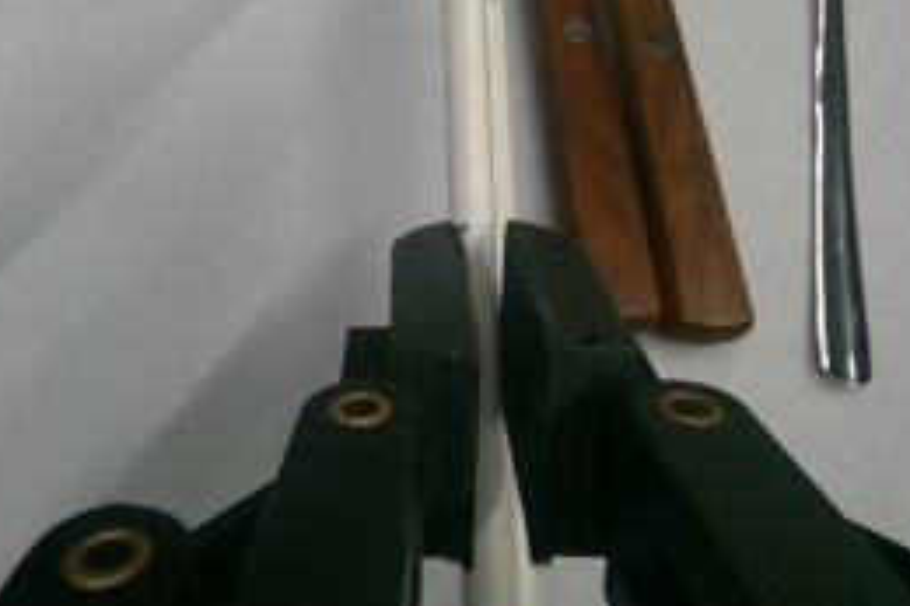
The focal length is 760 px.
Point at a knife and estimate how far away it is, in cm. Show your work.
Position in the image: (596, 194)
Edge pixels: (543, 81), (612, 68)
Size in the image = √((612 − 543)² + (81 − 68)²) = 70 px
Physical size ≈ 1.4 cm
Depth = focal length × physical size / size in the image = 760 × 1.4 / 70 = 15.2 cm
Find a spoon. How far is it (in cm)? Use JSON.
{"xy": [838, 320], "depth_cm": 14.7}
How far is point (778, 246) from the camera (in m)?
0.15
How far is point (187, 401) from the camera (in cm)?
12.6
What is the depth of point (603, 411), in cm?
7.1
